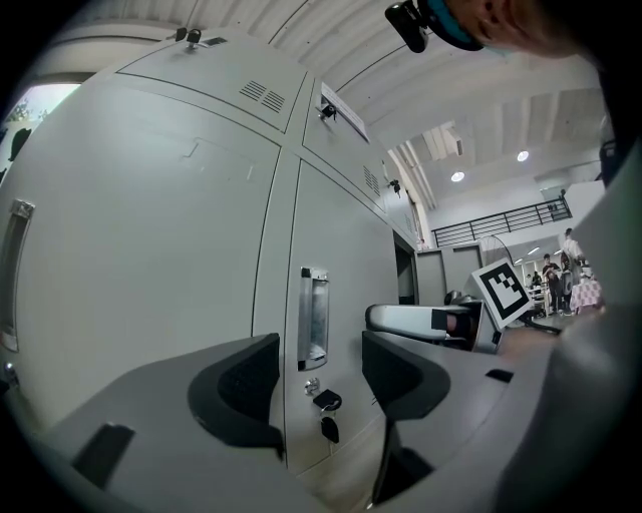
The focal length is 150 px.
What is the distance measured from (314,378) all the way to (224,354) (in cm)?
11.0

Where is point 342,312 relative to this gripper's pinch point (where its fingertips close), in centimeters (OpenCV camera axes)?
(1.9, 1.5, 7.1)

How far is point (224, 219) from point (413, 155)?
500.7 cm

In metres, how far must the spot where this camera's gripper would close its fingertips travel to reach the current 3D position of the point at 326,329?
0.055

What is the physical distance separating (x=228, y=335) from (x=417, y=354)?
125 mm

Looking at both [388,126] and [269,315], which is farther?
[388,126]

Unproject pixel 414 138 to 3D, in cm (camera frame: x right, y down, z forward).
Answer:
(256.9, -325.8, 313.5)

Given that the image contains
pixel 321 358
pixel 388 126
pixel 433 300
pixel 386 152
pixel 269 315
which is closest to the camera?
pixel 269 315

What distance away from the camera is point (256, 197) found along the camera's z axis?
5.32 inches

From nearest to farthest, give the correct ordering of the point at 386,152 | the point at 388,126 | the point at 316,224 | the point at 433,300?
1. the point at 316,224
2. the point at 433,300
3. the point at 386,152
4. the point at 388,126

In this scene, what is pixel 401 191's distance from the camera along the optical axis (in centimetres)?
57.1

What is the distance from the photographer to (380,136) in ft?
3.924

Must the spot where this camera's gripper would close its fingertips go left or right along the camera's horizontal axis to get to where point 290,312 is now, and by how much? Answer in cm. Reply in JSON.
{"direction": "left", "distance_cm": 3.6}

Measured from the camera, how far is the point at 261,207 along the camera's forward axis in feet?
0.449

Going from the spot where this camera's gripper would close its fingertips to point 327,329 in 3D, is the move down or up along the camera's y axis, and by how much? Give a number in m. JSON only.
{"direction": "down", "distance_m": 0.027}

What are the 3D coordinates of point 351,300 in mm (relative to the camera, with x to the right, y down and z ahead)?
(41, 58, 198)

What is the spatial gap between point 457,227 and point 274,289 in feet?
21.333

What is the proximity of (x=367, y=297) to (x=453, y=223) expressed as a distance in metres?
6.301

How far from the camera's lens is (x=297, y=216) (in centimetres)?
16.5

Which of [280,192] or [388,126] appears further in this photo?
[388,126]

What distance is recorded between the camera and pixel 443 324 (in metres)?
0.108

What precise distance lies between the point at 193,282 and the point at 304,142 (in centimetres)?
23.7

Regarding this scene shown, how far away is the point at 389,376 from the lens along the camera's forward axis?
0.072 meters

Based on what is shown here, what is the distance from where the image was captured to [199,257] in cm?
9.4

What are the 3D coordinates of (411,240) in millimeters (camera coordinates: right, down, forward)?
(340, -61, 518)

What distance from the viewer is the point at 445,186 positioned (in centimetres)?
426.5

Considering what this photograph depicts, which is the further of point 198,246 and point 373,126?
point 373,126
